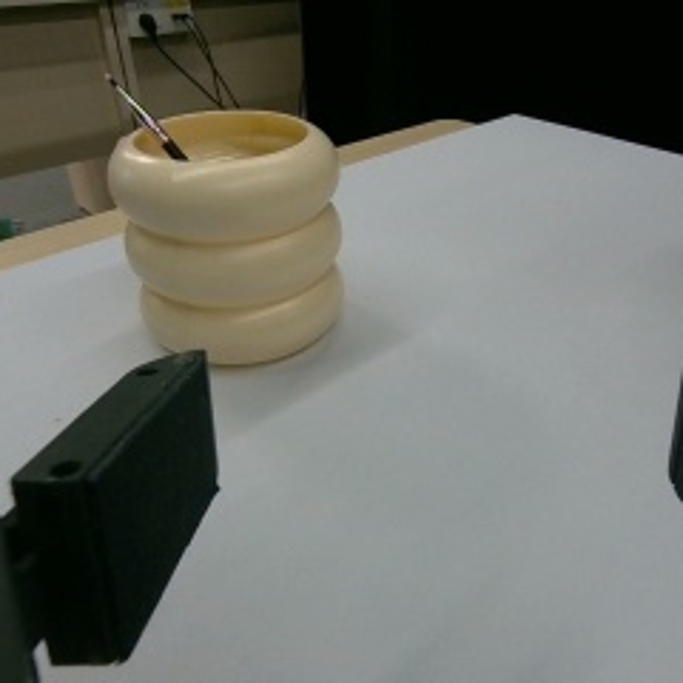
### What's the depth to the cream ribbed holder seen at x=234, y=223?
25.6 centimeters from the camera.

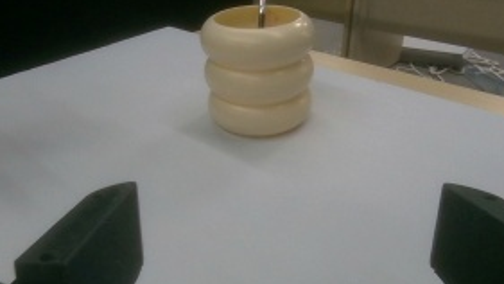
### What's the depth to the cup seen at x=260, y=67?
32.7 centimeters from the camera.

